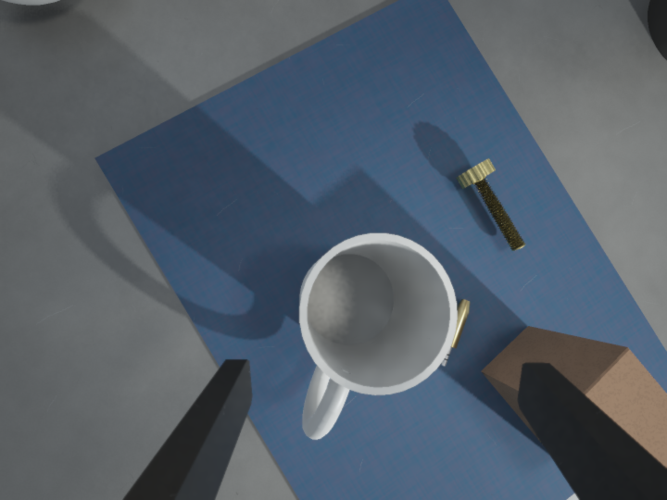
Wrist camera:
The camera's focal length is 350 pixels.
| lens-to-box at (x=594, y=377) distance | 17 cm |
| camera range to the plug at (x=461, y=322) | 24 cm |
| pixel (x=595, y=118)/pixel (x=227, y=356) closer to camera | Pixel (x=227, y=356) |
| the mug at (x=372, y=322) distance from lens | 24 cm |
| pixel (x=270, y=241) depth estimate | 24 cm |
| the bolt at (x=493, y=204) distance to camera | 24 cm |
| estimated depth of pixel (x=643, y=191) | 27 cm |
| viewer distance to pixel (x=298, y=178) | 24 cm |
